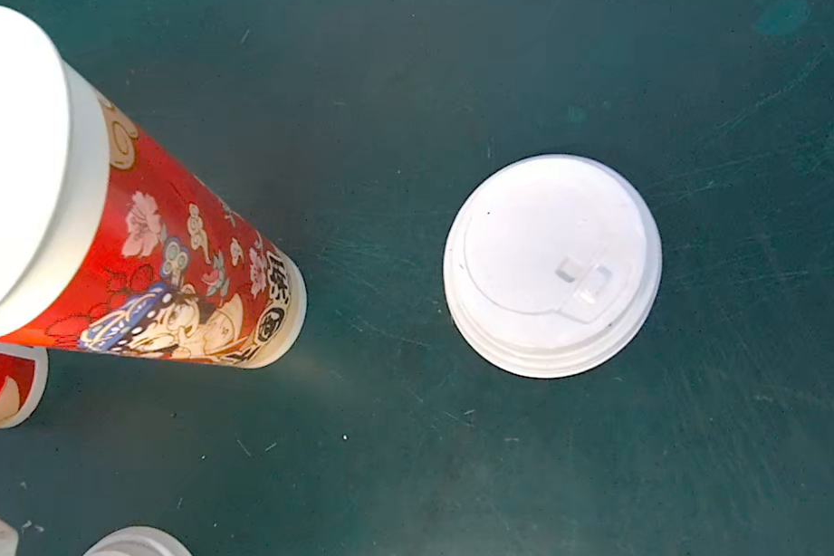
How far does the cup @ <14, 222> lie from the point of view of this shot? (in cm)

Approximately 15.3cm.

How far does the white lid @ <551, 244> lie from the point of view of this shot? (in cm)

Approximately 25.8cm.

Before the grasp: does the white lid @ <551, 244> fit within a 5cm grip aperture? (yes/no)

No.

